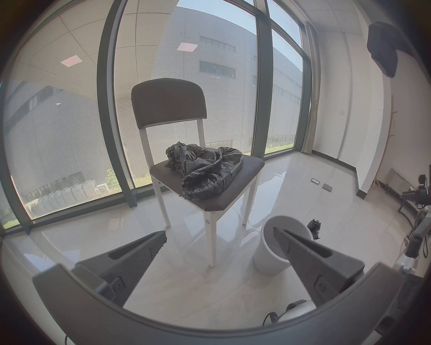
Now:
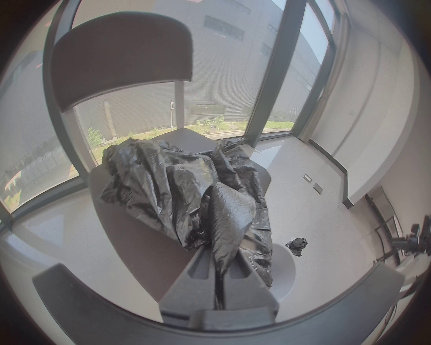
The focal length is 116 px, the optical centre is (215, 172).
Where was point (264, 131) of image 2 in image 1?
[267, 151]
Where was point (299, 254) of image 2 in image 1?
[316, 237]
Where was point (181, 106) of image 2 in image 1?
[201, 135]
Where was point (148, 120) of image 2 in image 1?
hidden
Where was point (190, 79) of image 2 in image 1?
[206, 117]
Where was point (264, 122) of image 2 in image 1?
[264, 143]
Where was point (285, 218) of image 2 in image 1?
[298, 214]
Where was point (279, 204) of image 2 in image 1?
[291, 204]
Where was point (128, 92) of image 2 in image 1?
[161, 131]
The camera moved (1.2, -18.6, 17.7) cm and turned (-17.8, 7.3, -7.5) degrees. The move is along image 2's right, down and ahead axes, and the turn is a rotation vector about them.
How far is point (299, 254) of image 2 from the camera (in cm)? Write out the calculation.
In image 1: (316, 237)
Lens distortion: too large to triangulate
Estimated depth ≈ 47.1 cm
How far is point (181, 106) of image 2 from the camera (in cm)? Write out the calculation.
In image 1: (201, 135)
Lens distortion: too large to triangulate
Estimated depth ≈ 39.5 cm
